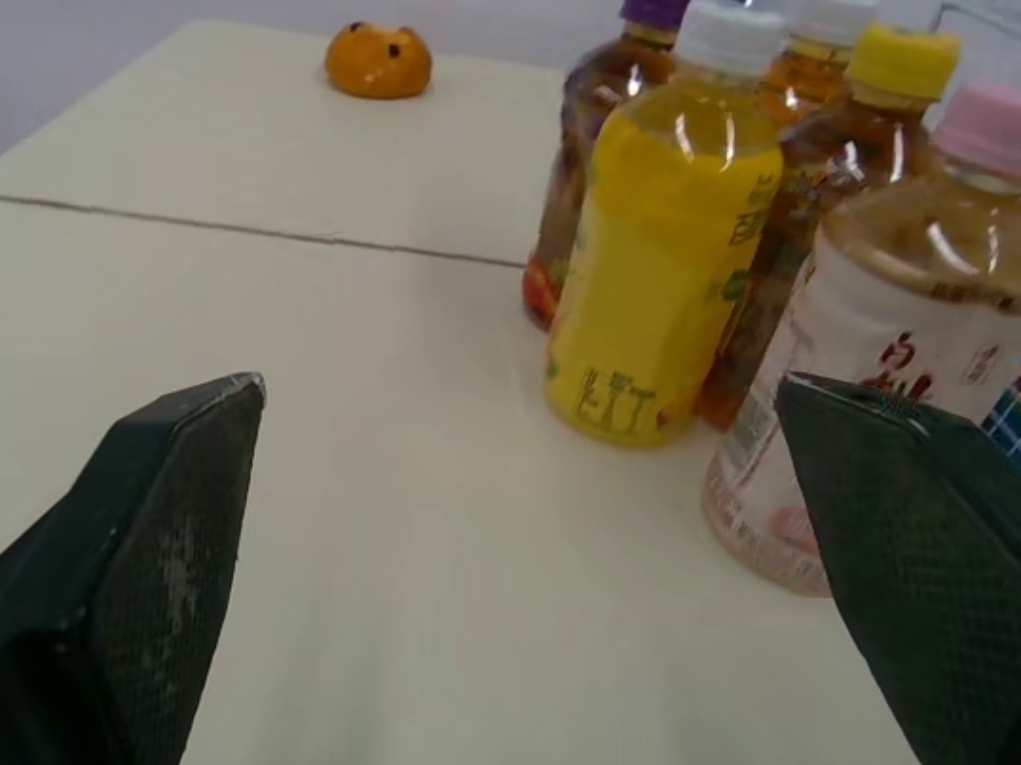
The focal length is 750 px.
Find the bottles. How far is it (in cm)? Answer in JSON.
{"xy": [663, 268], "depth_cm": 24.5}
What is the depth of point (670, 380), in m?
0.272
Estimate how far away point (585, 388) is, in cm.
28.2
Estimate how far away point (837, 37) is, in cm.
28.1
